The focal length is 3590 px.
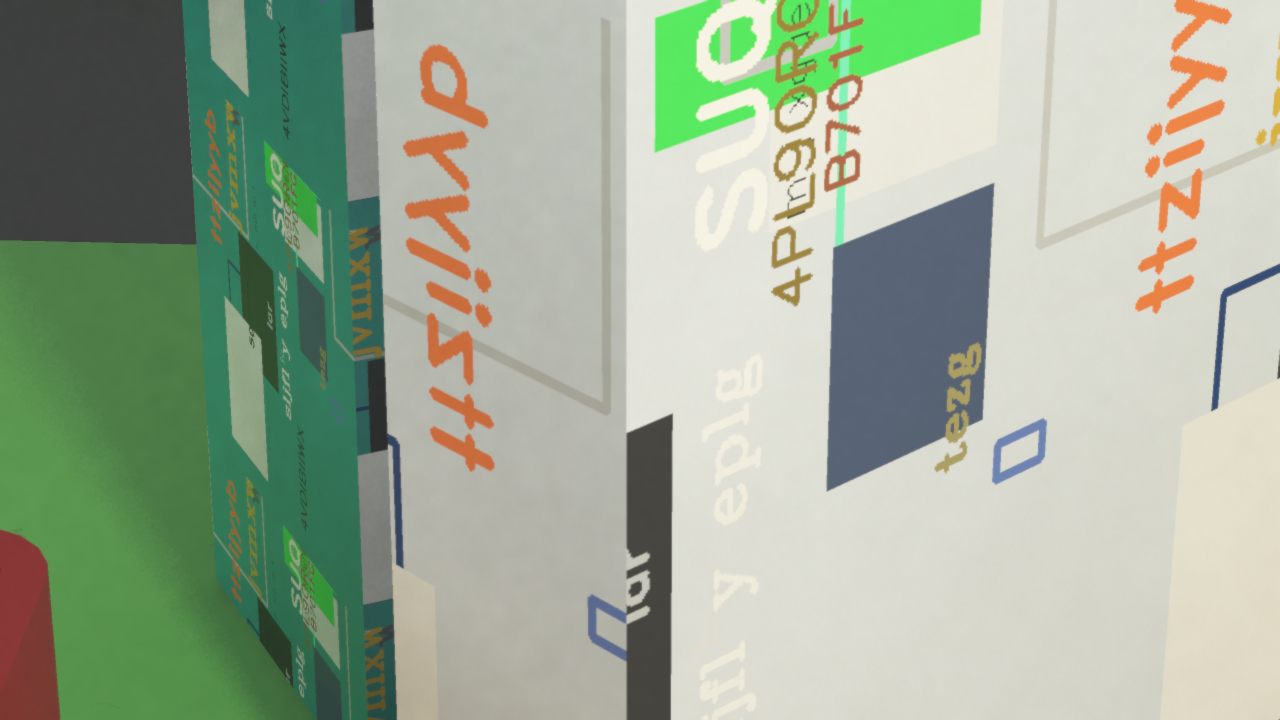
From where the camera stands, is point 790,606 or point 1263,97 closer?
point 790,606

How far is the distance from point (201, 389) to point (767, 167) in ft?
0.962

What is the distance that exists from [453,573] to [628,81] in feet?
0.325

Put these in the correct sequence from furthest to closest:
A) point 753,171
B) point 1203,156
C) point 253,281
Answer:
1. point 253,281
2. point 1203,156
3. point 753,171

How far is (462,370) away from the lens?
1.722 feet

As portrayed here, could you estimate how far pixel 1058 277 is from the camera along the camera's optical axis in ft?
1.831

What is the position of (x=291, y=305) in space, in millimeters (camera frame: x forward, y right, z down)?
(616, -60, -9)

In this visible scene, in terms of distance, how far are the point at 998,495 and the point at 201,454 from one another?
0.231 metres

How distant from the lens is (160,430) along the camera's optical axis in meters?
0.754

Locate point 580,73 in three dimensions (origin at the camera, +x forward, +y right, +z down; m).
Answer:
(0.484, -0.008, -0.039)

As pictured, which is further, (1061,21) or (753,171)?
(1061,21)

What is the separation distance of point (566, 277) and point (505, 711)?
0.079 metres

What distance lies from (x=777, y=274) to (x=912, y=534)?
0.062 meters

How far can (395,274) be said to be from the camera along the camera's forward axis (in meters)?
0.530

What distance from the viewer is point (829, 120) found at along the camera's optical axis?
1.667ft

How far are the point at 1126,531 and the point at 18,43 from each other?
0.512 m

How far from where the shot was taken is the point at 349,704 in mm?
629

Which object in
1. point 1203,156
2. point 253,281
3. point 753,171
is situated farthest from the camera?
point 253,281

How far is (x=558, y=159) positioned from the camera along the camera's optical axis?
0.493m

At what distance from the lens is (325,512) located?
2.035ft

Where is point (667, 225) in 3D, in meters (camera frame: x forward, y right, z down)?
(0.492, 0.004, -0.018)

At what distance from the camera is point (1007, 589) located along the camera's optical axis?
577 mm
